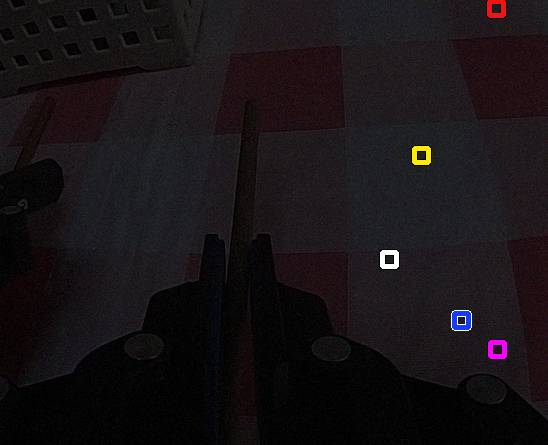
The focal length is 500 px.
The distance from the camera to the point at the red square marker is 23 cm.
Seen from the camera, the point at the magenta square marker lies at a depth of 14 cm.
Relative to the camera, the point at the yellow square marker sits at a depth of 19 cm.
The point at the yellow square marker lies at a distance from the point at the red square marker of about 12 cm.
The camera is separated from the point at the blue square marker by 15 cm.
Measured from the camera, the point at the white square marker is 17 cm away.
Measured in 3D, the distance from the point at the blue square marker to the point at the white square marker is 3 cm.
